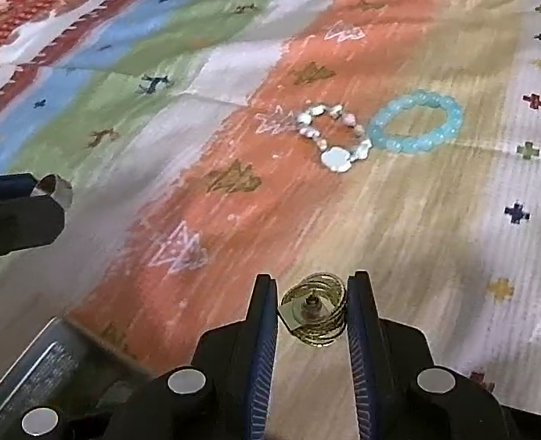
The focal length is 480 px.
1. am i right that pixel (137, 182) is further from camera than pixel (232, 248)
Write 1 for yes and 0 for no.
1
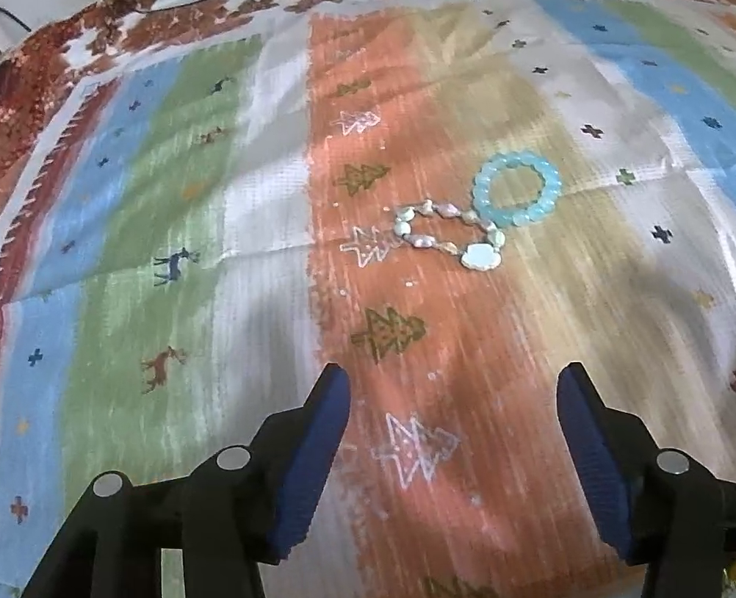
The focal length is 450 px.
2. am i right that pixel (593, 125) is further from camera than pixel (490, 319)
Write 1 for yes and 0 for no.
1
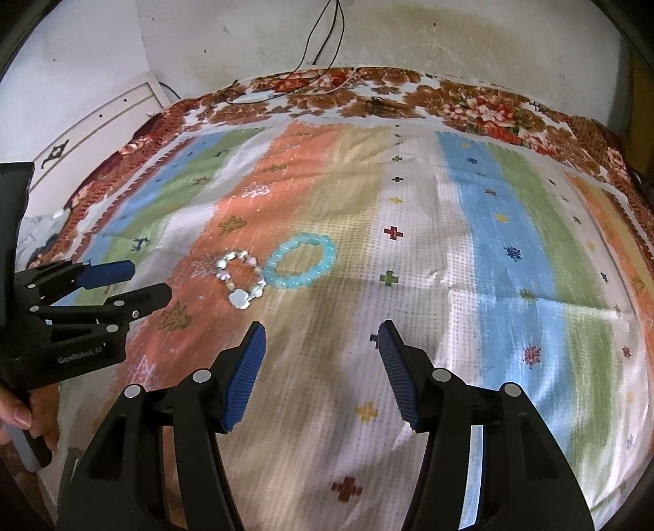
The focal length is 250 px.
3. am i right that pixel (221, 283) is further from camera than pixel (150, 168)
Write 1 for yes and 0 for no.
0
